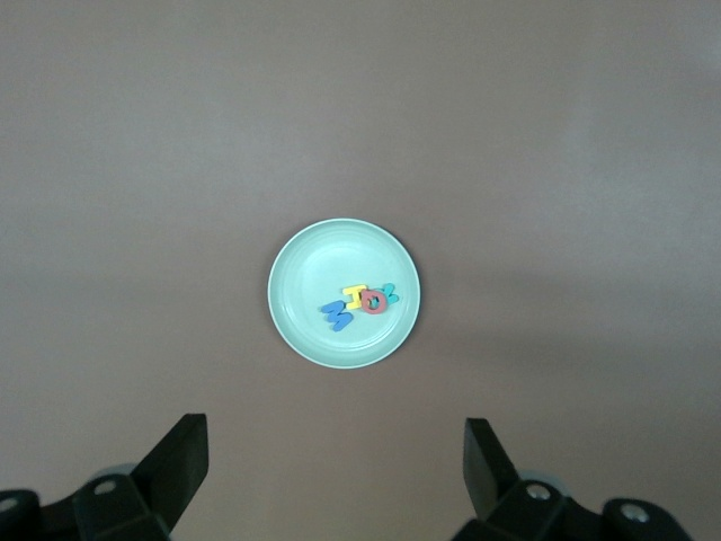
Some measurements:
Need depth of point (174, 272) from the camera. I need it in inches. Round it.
About 24 in
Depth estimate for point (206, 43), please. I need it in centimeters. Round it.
About 56 cm
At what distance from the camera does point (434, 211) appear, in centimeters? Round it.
About 58 cm
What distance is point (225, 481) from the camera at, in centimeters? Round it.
About 64 cm
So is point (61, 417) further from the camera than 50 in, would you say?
No
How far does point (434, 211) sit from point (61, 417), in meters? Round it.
About 0.62 m
